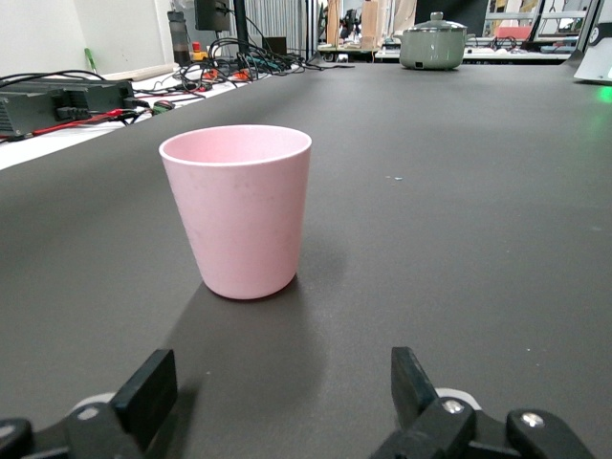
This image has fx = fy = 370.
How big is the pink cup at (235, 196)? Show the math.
Real size ≈ 10.1 cm
Opposite edges: (235, 125), (235, 297)
Size in pixels = 297 - 125 = 172 px
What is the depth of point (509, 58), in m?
2.429
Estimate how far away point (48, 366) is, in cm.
16.8
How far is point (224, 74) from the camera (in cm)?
126.4
